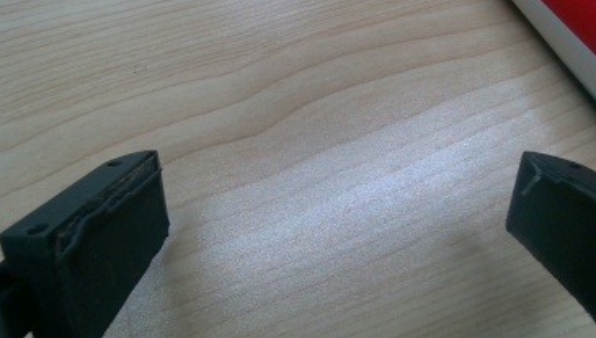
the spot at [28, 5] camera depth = 0.143 meters
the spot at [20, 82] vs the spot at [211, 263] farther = the spot at [20, 82]
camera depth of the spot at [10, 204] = 0.110 meters
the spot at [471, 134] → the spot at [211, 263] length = 0.095 meters
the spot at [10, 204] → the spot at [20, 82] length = 0.046 meters
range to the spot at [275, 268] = 0.103 meters
